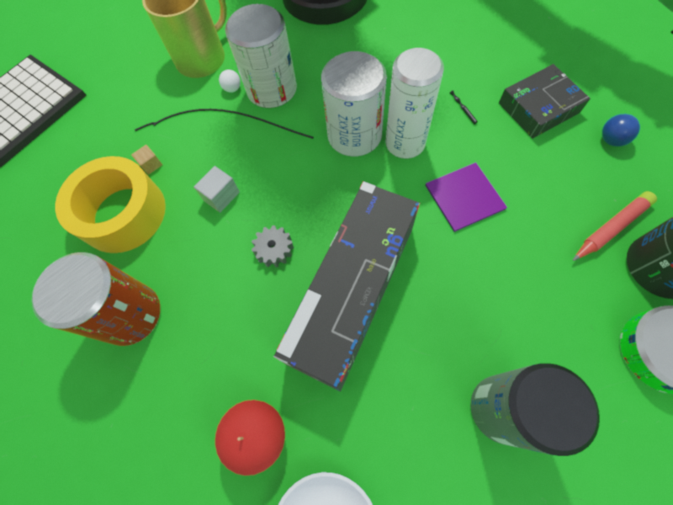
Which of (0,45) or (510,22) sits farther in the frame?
(0,45)

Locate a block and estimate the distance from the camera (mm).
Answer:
(217, 188), 487 mm

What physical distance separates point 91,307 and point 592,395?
42.5 centimetres

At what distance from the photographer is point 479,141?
53.4 cm

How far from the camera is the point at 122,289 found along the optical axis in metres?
0.39

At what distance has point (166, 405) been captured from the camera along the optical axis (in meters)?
0.43

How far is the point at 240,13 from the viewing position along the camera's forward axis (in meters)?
0.49

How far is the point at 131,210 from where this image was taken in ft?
1.53

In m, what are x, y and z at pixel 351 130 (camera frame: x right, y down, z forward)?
(0.018, -0.148, 0.483)

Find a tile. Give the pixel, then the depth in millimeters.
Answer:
(465, 197), 498 millimeters

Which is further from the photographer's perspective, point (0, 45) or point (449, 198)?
point (0, 45)

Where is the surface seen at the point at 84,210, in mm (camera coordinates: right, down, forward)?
(-319, -53, 502)

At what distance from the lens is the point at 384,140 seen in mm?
543

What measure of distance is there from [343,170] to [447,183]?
0.14m

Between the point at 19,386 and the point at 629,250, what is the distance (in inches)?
27.93

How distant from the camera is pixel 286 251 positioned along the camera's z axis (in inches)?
18.56

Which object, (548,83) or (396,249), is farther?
(548,83)

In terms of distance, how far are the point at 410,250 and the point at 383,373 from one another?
0.486 ft

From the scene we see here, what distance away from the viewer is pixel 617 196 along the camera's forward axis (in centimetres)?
49.3
